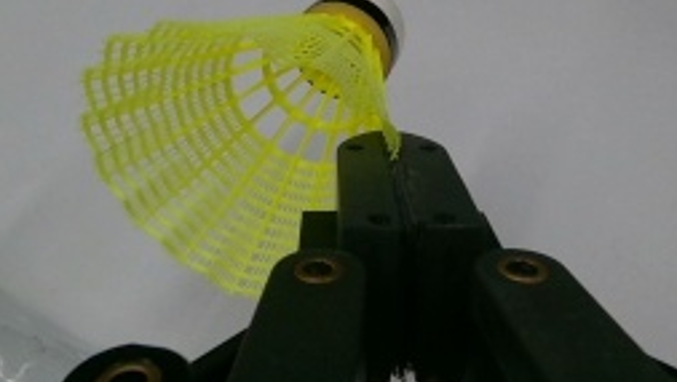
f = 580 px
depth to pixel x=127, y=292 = 21.8 cm
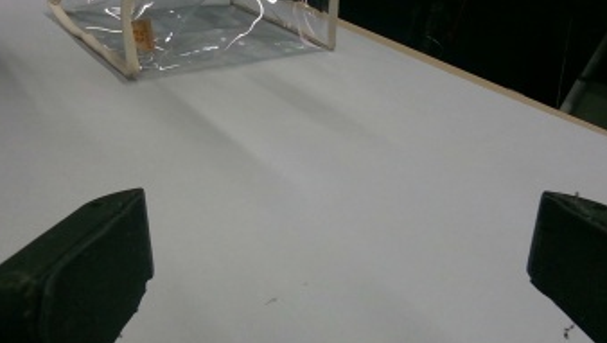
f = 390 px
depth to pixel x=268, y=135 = 29.5 cm
